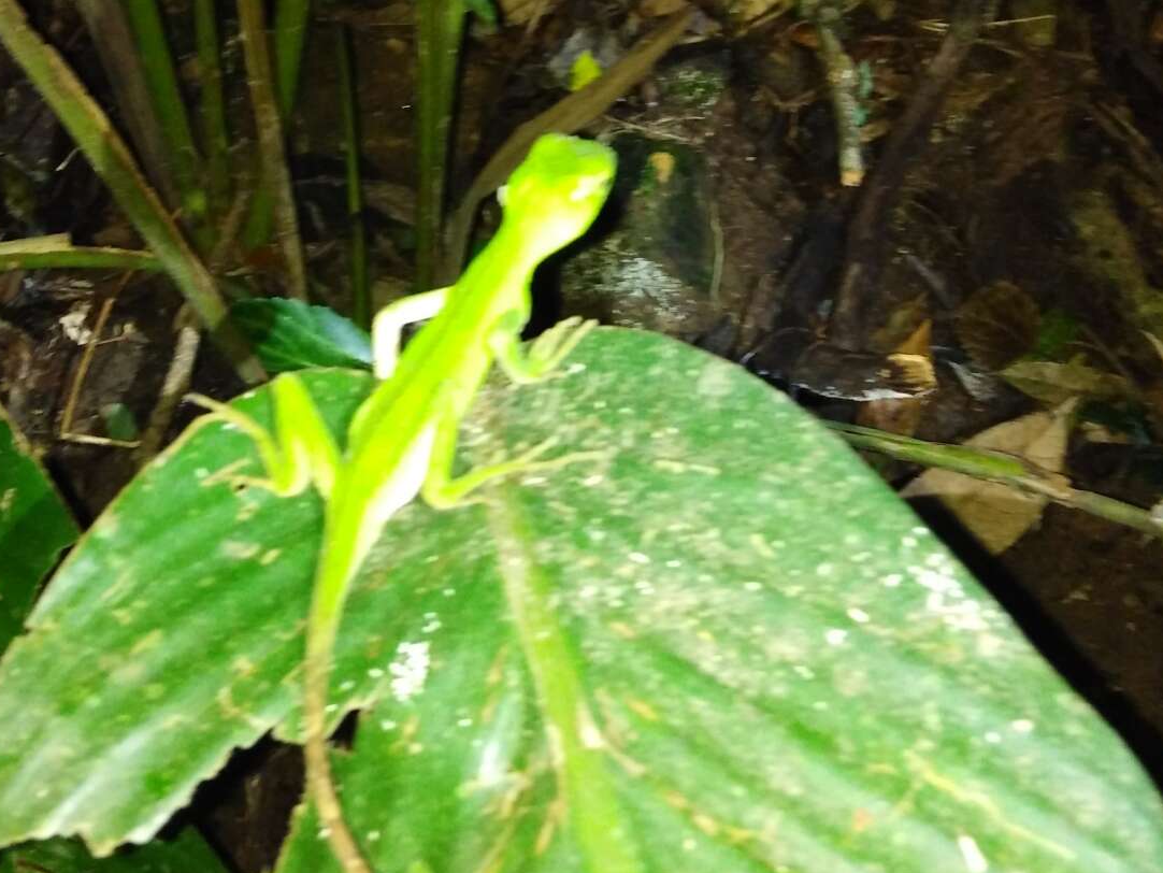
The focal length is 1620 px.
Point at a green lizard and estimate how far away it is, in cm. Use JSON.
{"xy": [418, 432], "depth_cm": 30.9}
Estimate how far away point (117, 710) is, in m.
0.28
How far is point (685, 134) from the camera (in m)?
0.51
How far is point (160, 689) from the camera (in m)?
0.28
